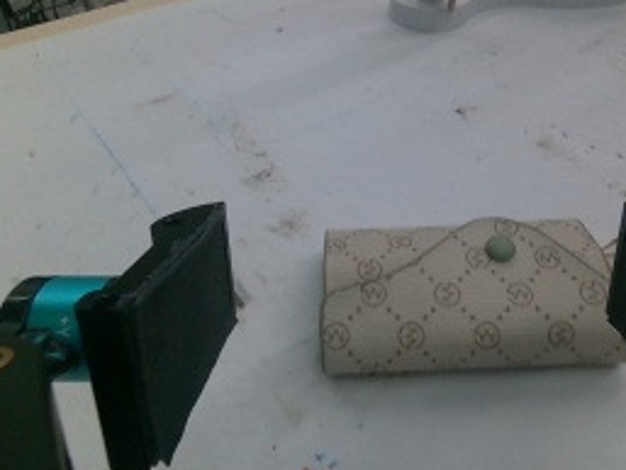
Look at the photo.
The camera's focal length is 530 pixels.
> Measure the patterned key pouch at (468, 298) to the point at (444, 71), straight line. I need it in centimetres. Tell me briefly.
Just about 20.2 centimeters.
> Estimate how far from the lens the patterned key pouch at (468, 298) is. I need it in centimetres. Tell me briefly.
I'd estimate 17.0 centimeters.
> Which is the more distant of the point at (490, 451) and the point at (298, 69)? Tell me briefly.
That would be the point at (298, 69).
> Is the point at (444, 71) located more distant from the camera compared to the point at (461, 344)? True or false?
true
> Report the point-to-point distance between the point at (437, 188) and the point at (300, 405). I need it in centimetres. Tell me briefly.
My estimate is 12.4 centimeters.
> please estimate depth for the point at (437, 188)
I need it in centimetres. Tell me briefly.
That's 25.0 centimeters.
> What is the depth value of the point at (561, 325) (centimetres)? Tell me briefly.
About 16.4 centimeters.
